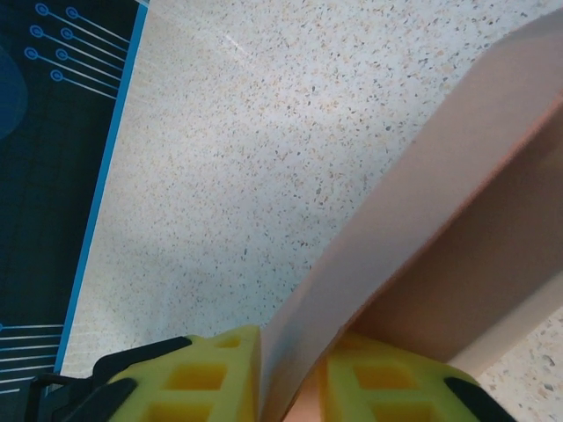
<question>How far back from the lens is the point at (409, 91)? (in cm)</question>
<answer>20.9 centimeters</answer>
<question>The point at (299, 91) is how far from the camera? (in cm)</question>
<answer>27.8 centimeters</answer>
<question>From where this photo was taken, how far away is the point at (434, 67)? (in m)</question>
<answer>0.201 meters</answer>
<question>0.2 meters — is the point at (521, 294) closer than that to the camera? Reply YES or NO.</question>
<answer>YES</answer>
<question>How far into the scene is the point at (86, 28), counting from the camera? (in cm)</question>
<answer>59.7 centimeters</answer>
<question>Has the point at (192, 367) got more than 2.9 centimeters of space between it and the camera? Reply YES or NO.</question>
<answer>YES</answer>
